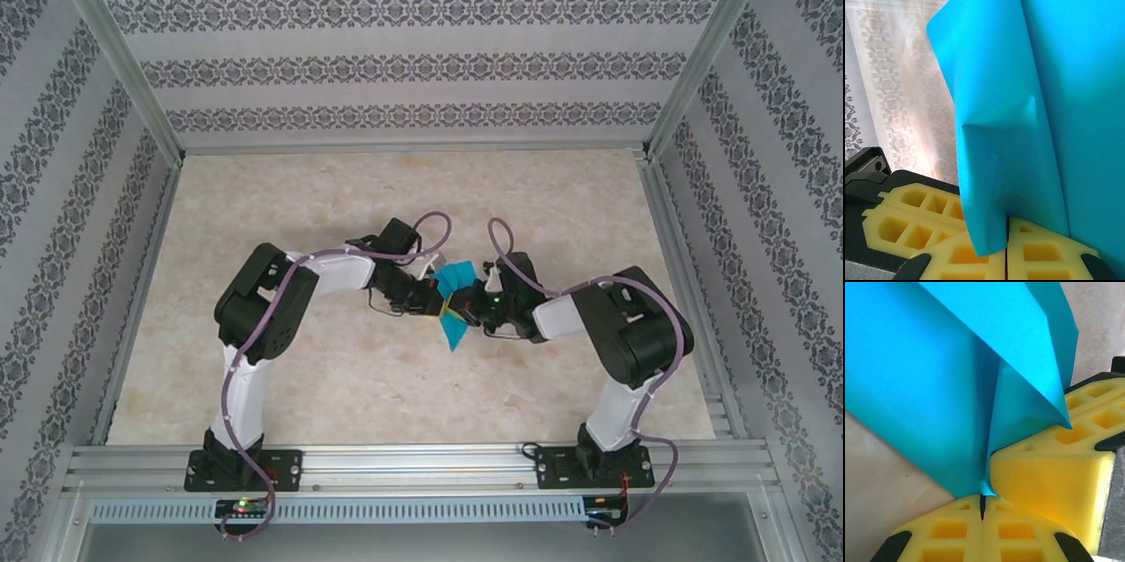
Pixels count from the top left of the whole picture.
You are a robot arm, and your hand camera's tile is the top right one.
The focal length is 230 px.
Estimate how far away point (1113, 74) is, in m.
0.052
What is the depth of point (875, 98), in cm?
45.5
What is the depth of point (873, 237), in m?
0.088
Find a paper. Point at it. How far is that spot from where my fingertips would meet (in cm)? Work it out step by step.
Where the fingertips would meet: at (1007, 229), depth ≈ 9.3 cm
Paper: at (994, 175), depth ≈ 6.9 cm
Ahead = object depth - fingertip depth = 6.9 - 9.3 = -2.4 cm
Right of the fingertips ≈ -0.4 cm
Down from the fingertips ≈ -2.5 cm
Total distance = √(ahead² + right² + down²) = √((-2.4)² + (-0.4)² + (-2.5)²) = 3.5 cm
